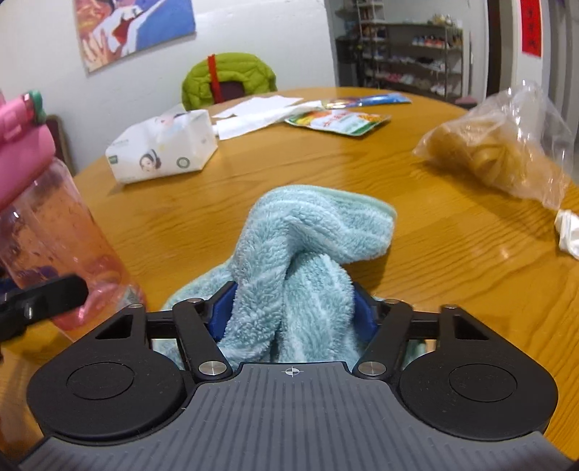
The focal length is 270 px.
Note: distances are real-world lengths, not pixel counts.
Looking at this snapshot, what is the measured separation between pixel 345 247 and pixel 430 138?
230mm

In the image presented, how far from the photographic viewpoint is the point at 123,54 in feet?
3.659

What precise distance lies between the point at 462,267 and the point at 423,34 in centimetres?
302.8

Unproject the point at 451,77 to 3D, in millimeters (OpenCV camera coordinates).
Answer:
(1575, -1524, 2073)

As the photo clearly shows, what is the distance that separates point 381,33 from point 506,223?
350.4 cm

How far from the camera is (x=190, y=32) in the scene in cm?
120.9

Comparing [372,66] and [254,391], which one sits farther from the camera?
[372,66]

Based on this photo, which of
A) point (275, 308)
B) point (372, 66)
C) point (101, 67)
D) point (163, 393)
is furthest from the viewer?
point (372, 66)

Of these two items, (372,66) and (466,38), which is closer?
(466,38)

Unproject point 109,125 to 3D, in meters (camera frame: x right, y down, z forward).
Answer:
(-1.137, -0.636, 1.281)

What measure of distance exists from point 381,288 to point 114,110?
5.738 feet

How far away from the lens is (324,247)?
12.1cm

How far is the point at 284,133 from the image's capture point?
472 millimetres

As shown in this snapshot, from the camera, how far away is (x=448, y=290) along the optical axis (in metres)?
0.164

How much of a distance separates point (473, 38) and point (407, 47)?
87.0cm

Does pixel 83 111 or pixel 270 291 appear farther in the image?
pixel 83 111

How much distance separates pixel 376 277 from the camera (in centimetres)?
19.8

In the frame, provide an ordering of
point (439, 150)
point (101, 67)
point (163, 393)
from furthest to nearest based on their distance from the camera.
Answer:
point (101, 67) > point (439, 150) > point (163, 393)

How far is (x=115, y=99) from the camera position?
1.227 meters

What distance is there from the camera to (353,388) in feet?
0.169

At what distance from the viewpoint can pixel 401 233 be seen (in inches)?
8.98

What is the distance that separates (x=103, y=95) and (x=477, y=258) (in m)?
1.848

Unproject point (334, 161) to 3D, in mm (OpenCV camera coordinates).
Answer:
(55, -94, 368)
